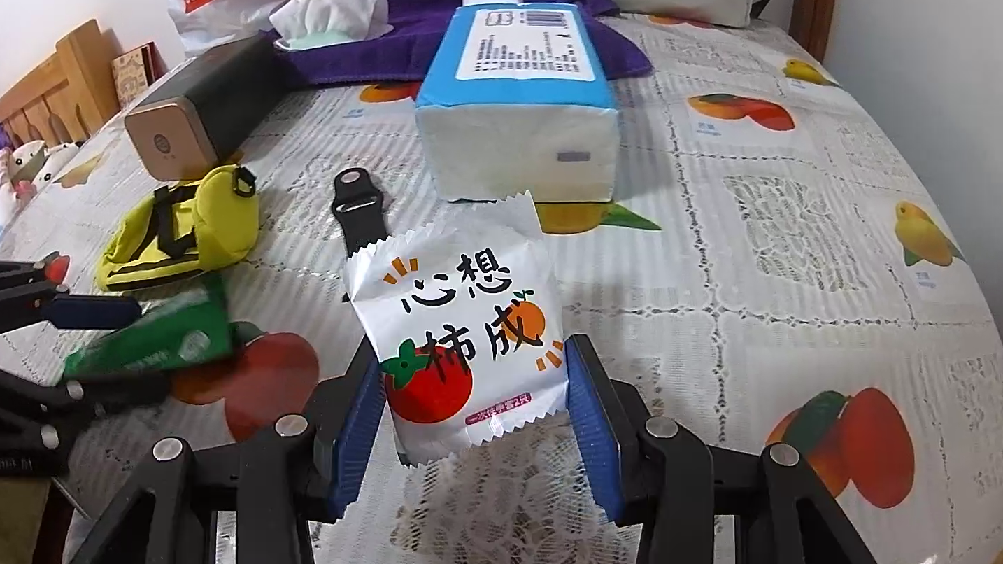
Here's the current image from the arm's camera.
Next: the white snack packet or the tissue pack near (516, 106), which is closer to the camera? The white snack packet.
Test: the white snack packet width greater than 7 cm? No.
